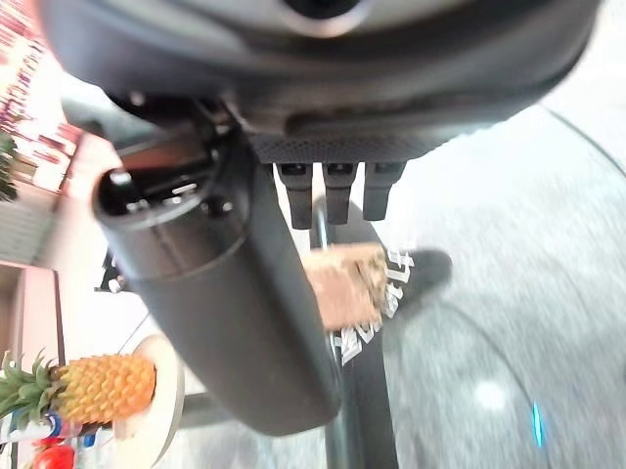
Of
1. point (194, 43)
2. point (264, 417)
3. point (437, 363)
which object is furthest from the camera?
point (437, 363)

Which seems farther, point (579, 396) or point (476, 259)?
point (476, 259)

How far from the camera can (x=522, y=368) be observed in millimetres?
489

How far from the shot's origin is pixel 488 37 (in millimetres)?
43

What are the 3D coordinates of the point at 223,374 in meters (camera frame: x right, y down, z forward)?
(-0.023, 0.034, 0.077)

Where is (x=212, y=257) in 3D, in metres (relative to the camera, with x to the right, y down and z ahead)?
(-0.019, 0.003, 0.058)

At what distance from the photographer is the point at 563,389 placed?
1.486 feet

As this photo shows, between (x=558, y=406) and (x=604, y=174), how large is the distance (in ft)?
1.244

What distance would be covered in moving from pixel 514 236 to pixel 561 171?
0.137 metres

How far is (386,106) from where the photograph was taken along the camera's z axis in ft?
0.179

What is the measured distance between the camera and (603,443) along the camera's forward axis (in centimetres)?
40.7

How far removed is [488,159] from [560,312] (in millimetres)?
312

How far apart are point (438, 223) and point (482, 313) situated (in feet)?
0.642

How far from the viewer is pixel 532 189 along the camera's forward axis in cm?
53.9

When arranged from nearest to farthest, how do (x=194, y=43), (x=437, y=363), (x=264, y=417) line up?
(x=194, y=43) → (x=264, y=417) → (x=437, y=363)

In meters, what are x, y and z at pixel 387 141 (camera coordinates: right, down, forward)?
(0.018, -0.024, 0.070)

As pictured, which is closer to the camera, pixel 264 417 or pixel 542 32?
pixel 542 32

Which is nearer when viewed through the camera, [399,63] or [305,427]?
[399,63]

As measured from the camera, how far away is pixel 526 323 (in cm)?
50.0

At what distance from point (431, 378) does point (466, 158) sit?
45.7 cm

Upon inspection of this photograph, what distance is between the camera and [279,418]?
93 mm

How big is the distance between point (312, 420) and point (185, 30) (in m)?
0.111

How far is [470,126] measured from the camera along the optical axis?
61 mm
